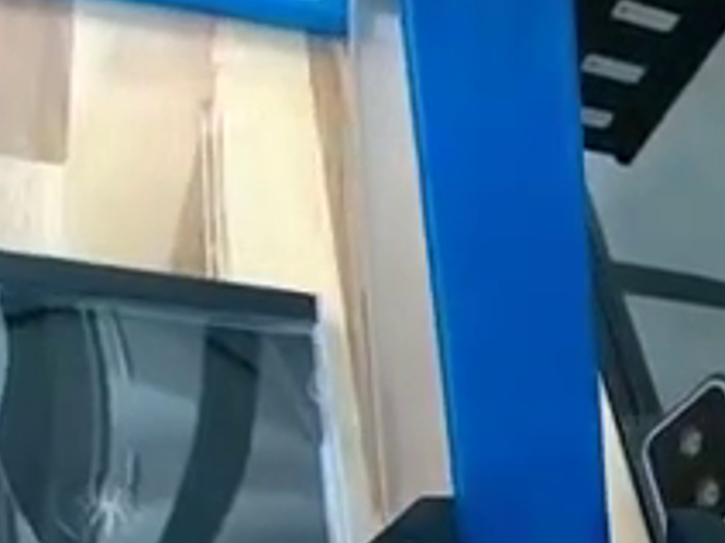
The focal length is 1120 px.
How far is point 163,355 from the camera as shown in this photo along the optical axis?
0.325 meters

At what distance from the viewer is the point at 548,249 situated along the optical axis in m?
0.090

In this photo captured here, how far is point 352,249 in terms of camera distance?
390mm

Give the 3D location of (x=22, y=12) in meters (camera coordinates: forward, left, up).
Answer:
(0.416, 0.118, 0.090)

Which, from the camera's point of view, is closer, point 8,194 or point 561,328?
point 561,328

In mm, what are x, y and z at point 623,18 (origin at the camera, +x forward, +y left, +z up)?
(720, -170, 162)

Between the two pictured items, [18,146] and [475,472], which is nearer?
[475,472]

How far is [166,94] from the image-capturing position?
0.413 metres

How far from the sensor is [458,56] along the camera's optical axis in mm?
88

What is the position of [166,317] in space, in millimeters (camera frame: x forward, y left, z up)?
(334, 56, -14)

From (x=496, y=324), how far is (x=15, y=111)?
0.320 m

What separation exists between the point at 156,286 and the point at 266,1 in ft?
0.535

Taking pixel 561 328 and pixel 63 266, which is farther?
pixel 63 266

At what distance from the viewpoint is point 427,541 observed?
3.64 inches

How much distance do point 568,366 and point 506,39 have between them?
0.027 meters

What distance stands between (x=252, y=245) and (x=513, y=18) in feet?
0.961

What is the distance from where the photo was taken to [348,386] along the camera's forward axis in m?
0.345

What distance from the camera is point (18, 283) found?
1.069 feet

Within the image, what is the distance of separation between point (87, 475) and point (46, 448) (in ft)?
0.041

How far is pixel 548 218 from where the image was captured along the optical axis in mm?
90

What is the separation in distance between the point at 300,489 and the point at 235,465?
0.019 meters
